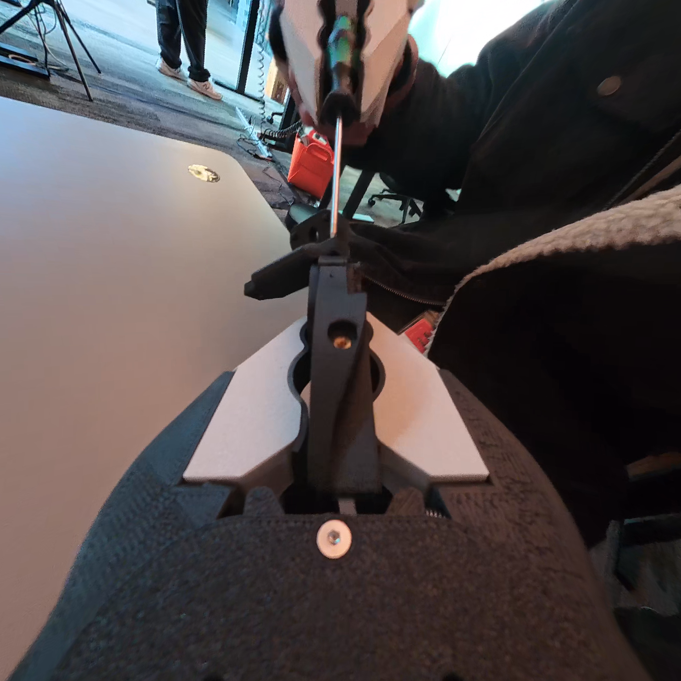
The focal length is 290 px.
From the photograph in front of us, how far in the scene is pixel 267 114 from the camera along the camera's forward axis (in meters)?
3.045

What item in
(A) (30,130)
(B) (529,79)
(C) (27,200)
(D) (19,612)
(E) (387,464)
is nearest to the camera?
(E) (387,464)

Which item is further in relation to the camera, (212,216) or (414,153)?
(414,153)

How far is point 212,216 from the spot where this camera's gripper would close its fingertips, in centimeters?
23.4

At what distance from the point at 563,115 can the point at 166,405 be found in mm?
428

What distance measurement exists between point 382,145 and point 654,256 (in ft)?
0.877

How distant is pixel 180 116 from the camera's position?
209.3 cm

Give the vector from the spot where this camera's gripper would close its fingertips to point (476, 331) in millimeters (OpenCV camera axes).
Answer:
(149, 5, 161)

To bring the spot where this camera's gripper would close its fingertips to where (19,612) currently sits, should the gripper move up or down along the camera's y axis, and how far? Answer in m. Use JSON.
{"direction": "down", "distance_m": 0.112}

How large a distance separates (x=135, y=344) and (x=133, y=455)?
0.233ft

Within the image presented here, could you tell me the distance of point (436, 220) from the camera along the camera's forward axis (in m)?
0.430

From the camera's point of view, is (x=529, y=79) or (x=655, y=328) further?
(x=529, y=79)

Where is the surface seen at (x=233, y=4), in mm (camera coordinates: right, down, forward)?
(-1419, -4475, 3804)

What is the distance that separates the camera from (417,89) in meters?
0.292

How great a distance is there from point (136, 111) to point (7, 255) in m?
2.452

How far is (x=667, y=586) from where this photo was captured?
1099mm

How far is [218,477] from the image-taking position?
63mm

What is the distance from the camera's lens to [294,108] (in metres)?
2.452

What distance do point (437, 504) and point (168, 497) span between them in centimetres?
5.7

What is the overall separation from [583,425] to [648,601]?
1.428 meters

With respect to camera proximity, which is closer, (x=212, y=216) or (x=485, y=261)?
(x=212, y=216)

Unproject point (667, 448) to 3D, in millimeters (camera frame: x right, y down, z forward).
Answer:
(311, 103, 272)

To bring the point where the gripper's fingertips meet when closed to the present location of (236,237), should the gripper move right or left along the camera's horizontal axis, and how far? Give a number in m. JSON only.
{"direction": "left", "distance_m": 0.109}

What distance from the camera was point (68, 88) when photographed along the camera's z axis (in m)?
1.656

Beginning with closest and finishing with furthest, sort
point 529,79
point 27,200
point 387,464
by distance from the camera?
point 387,464 → point 27,200 → point 529,79

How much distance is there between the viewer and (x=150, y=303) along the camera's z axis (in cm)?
20.5

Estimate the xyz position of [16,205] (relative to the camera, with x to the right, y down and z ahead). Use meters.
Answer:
(-0.235, -0.098, 0.207)
